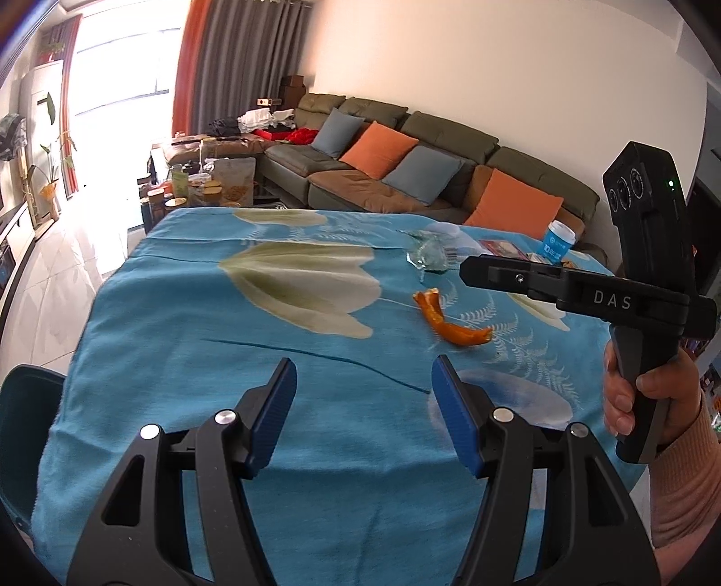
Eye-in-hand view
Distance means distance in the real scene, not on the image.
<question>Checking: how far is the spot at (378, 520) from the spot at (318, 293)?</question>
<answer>I get 17.8 cm.</answer>
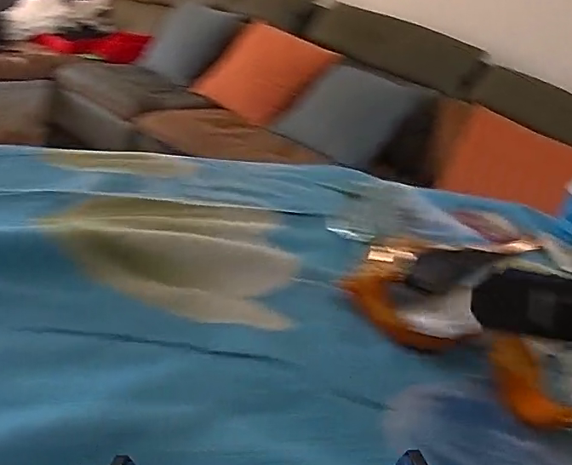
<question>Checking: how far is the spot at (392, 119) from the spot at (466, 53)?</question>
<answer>I get 42.2 cm.</answer>
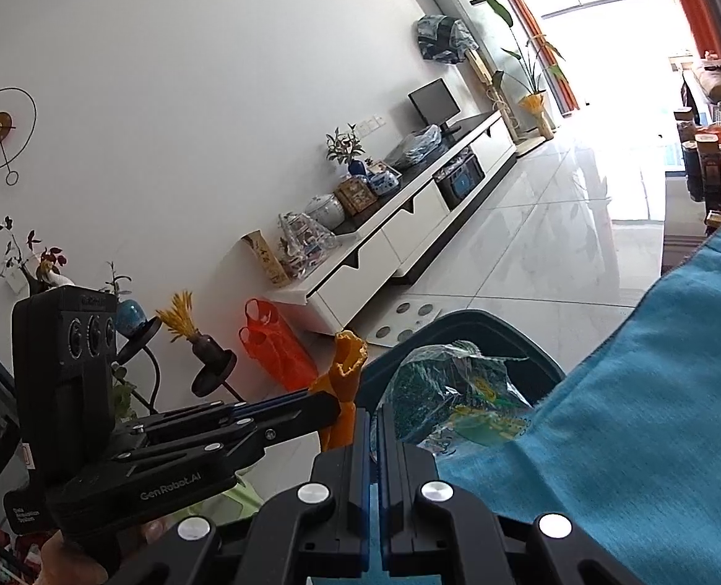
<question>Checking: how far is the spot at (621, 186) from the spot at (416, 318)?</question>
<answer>I get 132.0 cm.</answer>
